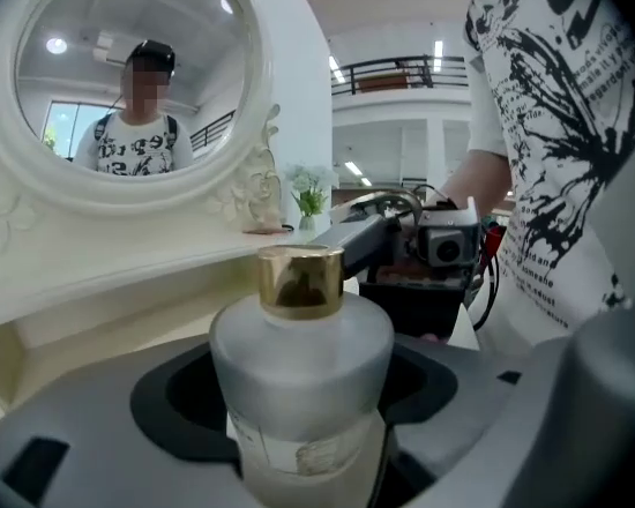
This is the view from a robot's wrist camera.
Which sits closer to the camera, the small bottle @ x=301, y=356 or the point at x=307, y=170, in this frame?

the small bottle @ x=301, y=356

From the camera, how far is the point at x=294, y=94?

45.1 centimetres

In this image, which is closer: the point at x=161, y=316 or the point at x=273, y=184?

the point at x=161, y=316

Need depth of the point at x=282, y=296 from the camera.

7.8 centimetres

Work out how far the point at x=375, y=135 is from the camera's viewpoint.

295.2 centimetres

